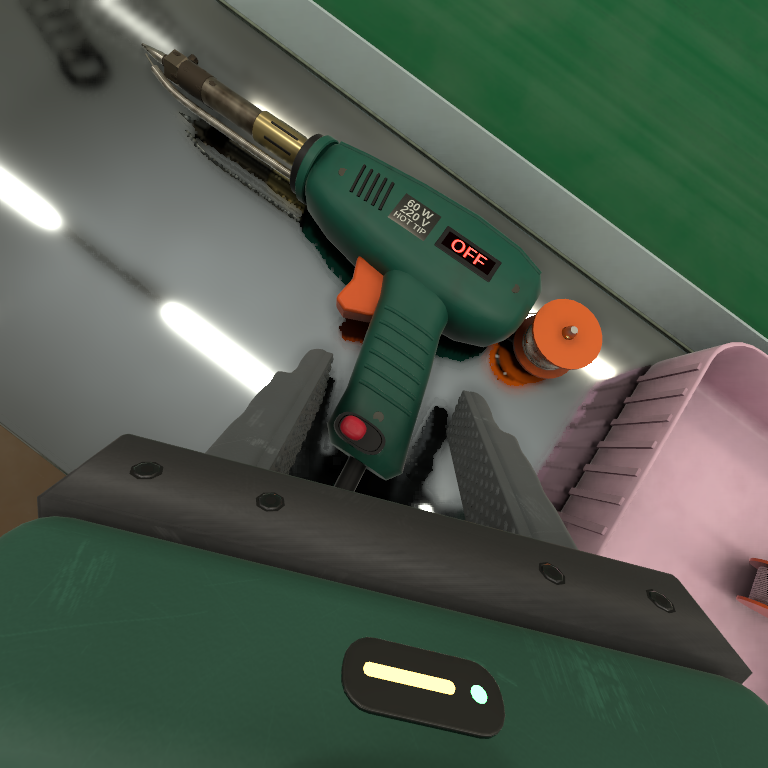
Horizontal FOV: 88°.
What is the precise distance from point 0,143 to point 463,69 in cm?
25.7

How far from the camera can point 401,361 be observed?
173 mm

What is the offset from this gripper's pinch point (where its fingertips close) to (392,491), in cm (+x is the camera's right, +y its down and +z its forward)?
(0.1, 5.0, 1.7)

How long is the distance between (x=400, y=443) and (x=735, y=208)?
0.25 m

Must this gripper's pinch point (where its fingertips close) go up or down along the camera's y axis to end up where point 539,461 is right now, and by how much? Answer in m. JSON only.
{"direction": "down", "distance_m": 0.037}

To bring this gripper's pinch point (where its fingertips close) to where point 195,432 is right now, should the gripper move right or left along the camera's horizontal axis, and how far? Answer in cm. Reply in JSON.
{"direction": "left", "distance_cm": 9.8}

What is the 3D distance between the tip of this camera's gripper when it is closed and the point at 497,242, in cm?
8.8

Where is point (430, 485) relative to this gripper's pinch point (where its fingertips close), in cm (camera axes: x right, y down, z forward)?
(2.1, 4.8, 2.0)

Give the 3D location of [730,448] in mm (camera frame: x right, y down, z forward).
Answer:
(196, 36, 224)

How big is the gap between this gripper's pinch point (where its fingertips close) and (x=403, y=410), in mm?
19

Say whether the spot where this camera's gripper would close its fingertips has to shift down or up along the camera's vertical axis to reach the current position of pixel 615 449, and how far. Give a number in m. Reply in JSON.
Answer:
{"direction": "down", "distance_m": 0.028}

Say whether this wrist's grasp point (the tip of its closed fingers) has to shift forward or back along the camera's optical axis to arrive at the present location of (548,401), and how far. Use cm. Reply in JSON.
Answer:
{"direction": "forward", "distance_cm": 3.3}

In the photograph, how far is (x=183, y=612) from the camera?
0.04 m

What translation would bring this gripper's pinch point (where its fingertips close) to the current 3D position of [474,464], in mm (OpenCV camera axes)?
(28, 24, -46)

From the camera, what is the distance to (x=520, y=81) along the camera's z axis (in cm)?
23.5

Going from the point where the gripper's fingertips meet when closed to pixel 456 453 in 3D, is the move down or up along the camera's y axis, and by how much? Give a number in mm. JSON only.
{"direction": "down", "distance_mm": 24}

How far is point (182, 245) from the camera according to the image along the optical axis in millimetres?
211

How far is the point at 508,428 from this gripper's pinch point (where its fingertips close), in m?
0.07

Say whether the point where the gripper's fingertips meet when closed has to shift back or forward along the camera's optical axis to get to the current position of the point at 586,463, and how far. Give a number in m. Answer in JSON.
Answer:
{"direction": "forward", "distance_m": 0.030}

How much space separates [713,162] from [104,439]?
37.6 cm
